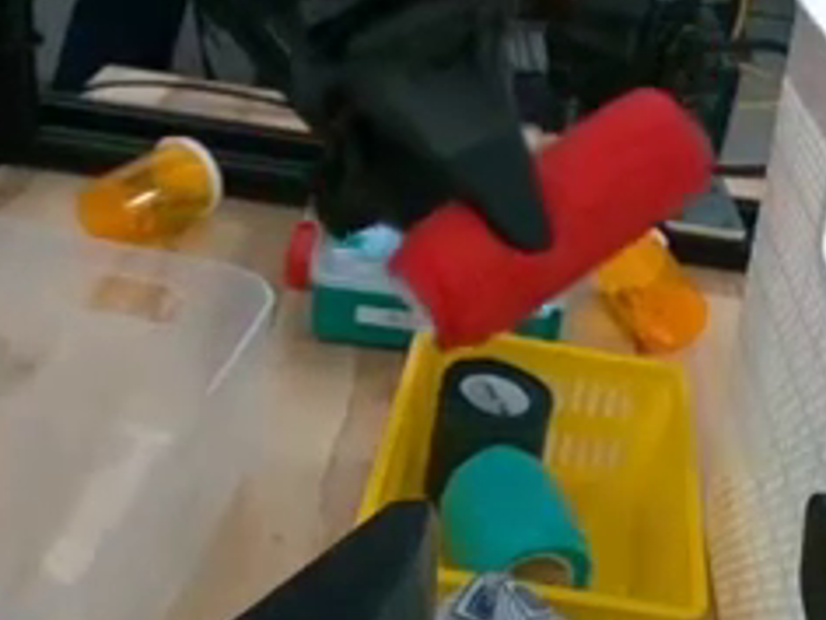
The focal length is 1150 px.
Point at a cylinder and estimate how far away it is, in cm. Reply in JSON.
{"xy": [579, 187], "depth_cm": 34.1}
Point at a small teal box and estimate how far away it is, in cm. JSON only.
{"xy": [355, 299], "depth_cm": 54.8}
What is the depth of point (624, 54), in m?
0.617
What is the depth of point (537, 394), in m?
0.451
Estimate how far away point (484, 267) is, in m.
0.345
